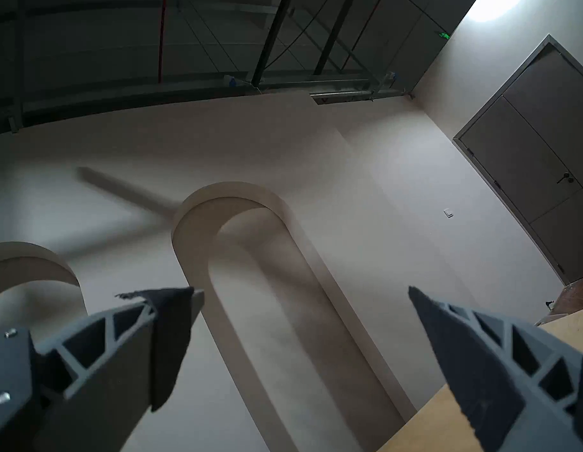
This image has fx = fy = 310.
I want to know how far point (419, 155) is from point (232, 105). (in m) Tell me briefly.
The straight-line distance between point (419, 155) and point (232, 105) is 2.02 metres.
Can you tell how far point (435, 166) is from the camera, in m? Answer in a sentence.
Relative to the camera, point (435, 166) sits at a depth of 3.21 metres.
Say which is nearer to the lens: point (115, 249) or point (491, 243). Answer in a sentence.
From the camera's viewpoint, the closer of point (115, 249) and point (491, 243) is point (115, 249).
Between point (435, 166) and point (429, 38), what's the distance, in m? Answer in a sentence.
The direct distance between point (435, 166) and point (429, 38) works out to 2.66 metres.
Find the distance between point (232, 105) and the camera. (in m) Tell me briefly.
The photo places point (232, 105) at a depth of 2.44 metres.
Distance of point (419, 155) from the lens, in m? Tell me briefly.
The camera is separated from point (419, 155) by 3.22 metres.
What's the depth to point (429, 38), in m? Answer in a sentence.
From where the picture was taken, point (429, 38) is about 4.39 metres away.
